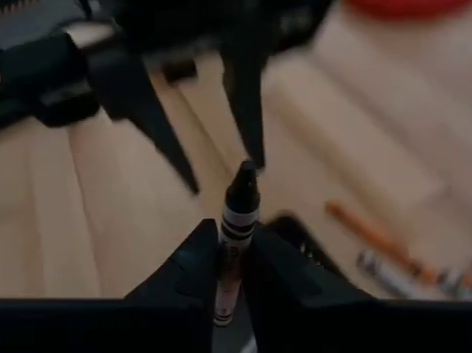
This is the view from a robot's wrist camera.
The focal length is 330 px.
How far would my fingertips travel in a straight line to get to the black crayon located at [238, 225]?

1.1 inches

